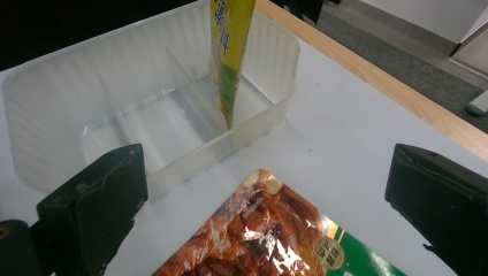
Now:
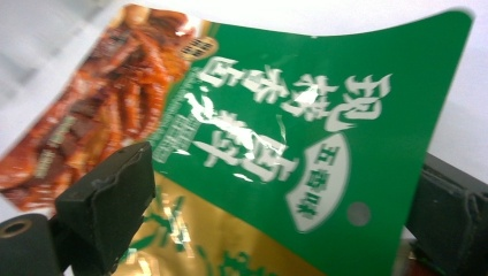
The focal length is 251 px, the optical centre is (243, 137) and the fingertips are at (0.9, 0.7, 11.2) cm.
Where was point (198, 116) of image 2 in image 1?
out of view
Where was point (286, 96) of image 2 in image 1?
out of view
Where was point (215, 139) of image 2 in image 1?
out of view
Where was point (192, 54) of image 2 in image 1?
[325, 259]
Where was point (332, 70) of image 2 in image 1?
out of view
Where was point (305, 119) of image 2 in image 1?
out of view
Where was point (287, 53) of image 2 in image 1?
out of view
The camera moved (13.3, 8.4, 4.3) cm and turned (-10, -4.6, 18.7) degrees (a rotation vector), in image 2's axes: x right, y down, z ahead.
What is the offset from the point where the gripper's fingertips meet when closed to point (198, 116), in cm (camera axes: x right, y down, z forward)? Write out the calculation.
Same point in image 1: out of view, so can't triangulate
Depth ≈ 13.3 cm
Right of the camera = (x − centre x) × depth / focal length = (198 − 243) × 13.3 / 251 = -2.4 cm
Down from the camera = (y − centre y) × depth / focal length = (116 − 137) × 13.3 / 251 = -1.1 cm
Offset = (right, down, depth) − fingertips = (-2.4, -1.1, 13.3) − (0.9, 0.7, 11.2) = (-3.3, -1.8, 2.1) cm
Is that point where the fingertips would close? no
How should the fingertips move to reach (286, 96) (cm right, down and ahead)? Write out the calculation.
Same point in image 1: out of view, so can't triangulate
Depth ≈ 12.6 cm
Right of the camera = (x − centre x) × depth / focal length = (286 − 243) × 12.6 / 251 = 2.2 cm
Down from the camera = (y − centre y) × depth / focal length = (96 − 137) × 12.6 / 251 = -2.1 cm
Offset = (right, down, depth) − fingertips = (2.2, -2.1, 12.6) − (0.9, 0.7, 11.2) = (1.3, -2.8, 1.4) cm
Is that point where the fingertips would close? no
